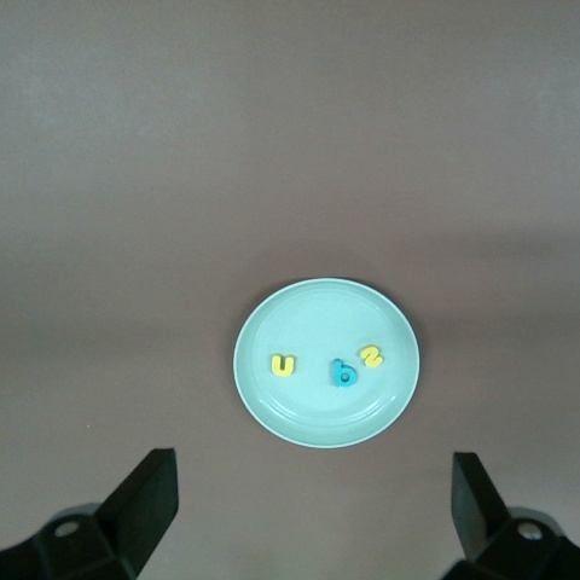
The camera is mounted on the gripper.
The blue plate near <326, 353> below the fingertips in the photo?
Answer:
No.
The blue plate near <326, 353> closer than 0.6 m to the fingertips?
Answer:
Yes.
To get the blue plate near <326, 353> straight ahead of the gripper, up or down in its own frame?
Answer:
Down.
